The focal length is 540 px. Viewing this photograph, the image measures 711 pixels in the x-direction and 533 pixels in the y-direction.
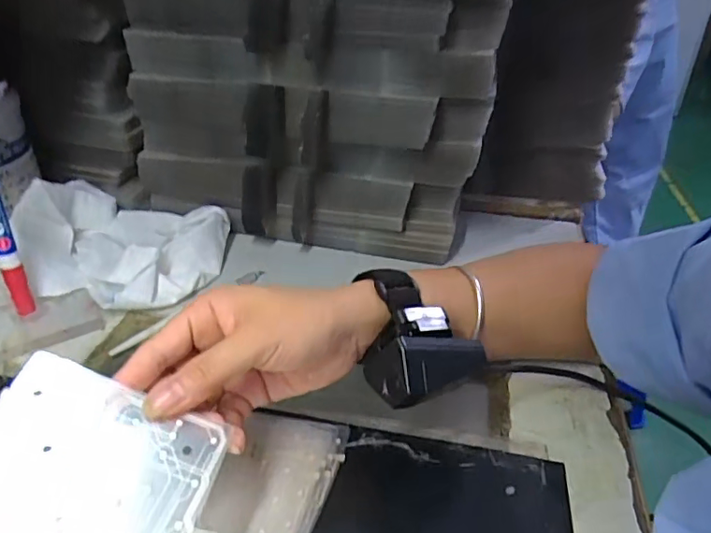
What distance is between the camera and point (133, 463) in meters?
0.246

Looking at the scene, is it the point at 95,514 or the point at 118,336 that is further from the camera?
the point at 118,336

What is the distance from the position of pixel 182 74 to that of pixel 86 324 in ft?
0.736

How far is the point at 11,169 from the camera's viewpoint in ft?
1.602

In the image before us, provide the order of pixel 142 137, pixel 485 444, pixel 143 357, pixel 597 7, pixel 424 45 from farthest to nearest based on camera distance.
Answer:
pixel 142 137
pixel 597 7
pixel 424 45
pixel 485 444
pixel 143 357

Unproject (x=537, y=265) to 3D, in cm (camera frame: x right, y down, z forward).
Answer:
(12.6, -0.1, 37.2)

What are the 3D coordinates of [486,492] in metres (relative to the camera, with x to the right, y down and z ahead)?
(0.075, 0.128, 0.306)

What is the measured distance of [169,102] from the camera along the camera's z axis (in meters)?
0.471

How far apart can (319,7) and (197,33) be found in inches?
4.49

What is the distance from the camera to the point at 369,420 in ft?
1.144

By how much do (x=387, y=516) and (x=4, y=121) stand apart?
0.453 meters

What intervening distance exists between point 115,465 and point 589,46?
49.9cm

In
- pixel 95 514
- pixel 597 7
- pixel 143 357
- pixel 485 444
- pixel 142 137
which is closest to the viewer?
pixel 95 514

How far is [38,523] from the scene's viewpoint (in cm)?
22.3

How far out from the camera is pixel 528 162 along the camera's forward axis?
57.8 cm

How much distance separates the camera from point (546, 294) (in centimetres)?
35.8

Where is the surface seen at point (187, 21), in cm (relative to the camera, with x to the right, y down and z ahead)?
(-13.6, -19.9, 44.4)

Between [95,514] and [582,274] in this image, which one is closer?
[95,514]

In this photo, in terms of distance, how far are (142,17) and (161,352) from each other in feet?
1.044

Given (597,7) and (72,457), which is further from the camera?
(597,7)

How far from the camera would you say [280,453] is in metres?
0.318

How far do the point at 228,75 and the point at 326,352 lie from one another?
27.6cm

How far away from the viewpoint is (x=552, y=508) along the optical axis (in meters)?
0.298
